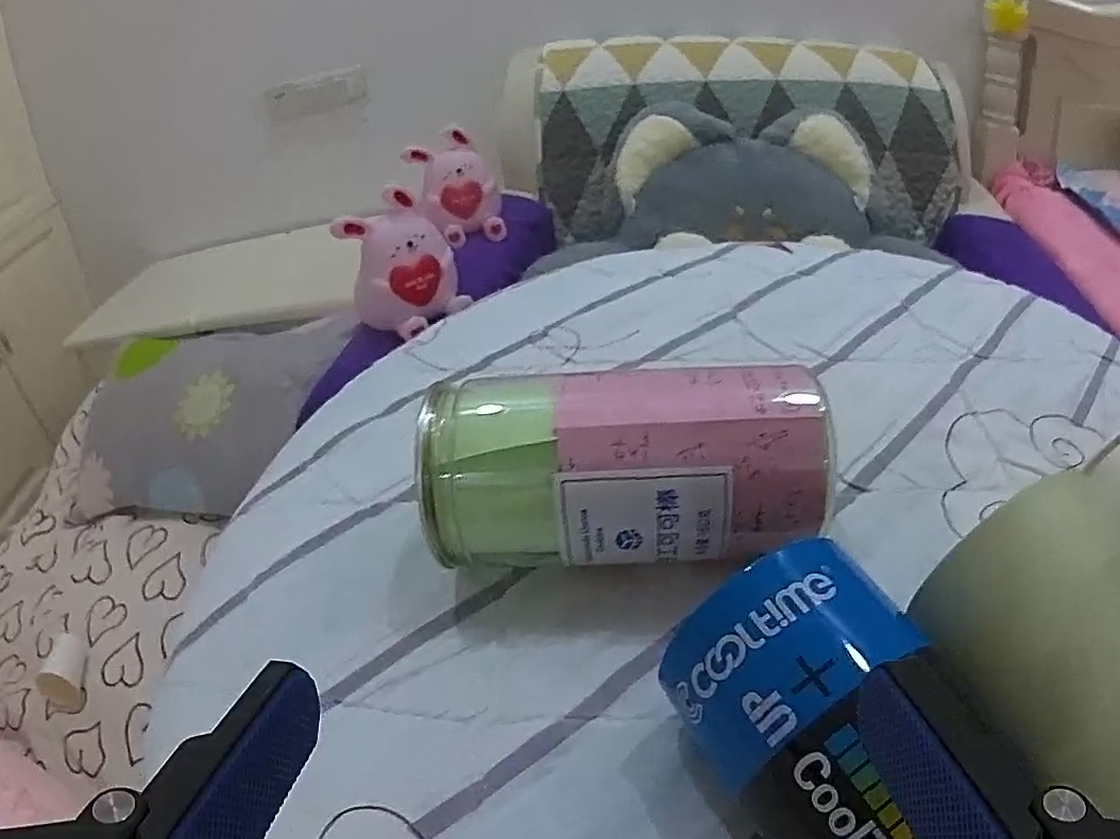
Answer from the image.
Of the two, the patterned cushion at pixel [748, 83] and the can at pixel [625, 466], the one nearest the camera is the can.
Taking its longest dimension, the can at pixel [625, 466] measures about 5 inches.
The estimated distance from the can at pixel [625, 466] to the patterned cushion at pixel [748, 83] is 36 inches.
